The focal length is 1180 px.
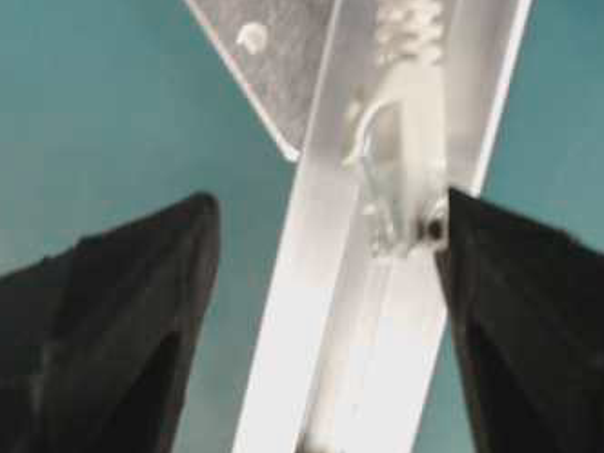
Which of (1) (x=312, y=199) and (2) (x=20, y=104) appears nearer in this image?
(1) (x=312, y=199)

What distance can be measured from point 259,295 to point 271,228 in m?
0.013

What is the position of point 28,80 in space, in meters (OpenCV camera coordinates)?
(-0.052, -0.028, 0.226)

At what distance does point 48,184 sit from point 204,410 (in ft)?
0.175

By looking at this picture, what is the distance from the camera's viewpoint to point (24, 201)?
0.761 ft

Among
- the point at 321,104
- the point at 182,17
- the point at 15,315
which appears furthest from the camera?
the point at 182,17

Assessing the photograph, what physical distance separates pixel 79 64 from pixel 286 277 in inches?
2.48

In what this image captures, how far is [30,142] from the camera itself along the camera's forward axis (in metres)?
0.229

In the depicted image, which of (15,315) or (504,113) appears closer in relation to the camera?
(15,315)

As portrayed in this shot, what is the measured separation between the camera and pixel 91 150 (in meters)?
0.227

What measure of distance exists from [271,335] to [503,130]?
55 mm

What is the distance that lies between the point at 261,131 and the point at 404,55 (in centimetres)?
6.4

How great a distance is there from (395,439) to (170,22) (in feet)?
0.281

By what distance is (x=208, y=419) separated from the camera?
233mm

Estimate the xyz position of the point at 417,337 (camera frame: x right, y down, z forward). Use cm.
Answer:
(1.9, 1.8, 19.2)

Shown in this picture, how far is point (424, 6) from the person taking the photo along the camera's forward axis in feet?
0.522

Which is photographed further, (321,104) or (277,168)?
(277,168)

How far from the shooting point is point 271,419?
0.659 ft

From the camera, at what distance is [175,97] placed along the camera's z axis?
0.221 metres

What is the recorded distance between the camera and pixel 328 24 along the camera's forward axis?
187 millimetres

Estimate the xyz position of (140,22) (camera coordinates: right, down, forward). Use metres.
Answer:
(-0.030, -0.038, 0.219)

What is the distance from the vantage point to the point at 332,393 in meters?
0.198

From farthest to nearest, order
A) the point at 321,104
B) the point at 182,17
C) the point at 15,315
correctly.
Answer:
1. the point at 182,17
2. the point at 321,104
3. the point at 15,315
